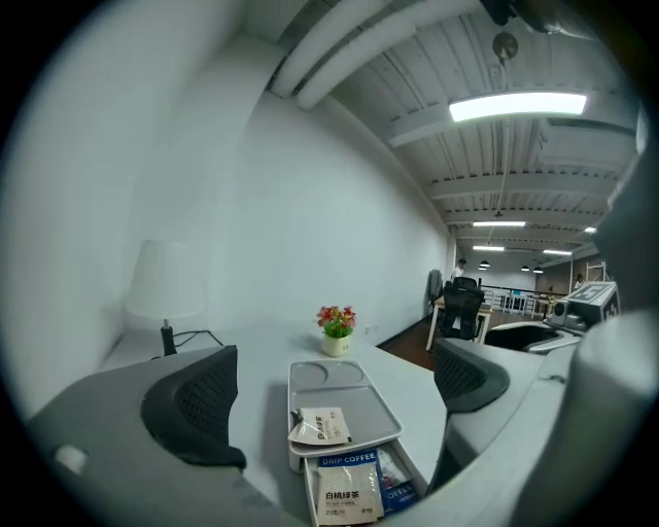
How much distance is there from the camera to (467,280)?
1489 mm

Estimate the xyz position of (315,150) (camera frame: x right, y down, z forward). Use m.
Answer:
(-0.151, -0.909, 1.075)

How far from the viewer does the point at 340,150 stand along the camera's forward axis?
1.234 m

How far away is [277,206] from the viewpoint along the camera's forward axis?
0.940 meters

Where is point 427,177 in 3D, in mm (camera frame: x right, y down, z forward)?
(1752, -1633, 2437)

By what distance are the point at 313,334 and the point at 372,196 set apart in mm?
1450

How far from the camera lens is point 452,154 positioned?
1.718 meters

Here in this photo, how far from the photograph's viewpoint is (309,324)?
2.842 ft

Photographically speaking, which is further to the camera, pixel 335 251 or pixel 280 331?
pixel 335 251

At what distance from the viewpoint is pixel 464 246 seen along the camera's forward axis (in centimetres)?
440.4

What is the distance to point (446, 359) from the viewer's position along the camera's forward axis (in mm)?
78

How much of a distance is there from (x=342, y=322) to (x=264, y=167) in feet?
3.317

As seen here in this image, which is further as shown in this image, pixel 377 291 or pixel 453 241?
pixel 453 241

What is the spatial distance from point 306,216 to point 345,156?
0.748 metres

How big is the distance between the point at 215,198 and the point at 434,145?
265.3 centimetres

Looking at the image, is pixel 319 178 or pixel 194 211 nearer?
pixel 194 211

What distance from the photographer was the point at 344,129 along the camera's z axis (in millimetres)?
1234

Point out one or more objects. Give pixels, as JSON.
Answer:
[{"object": "drawer packet", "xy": [345, 491]}, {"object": "tray packet", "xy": [322, 426]}]
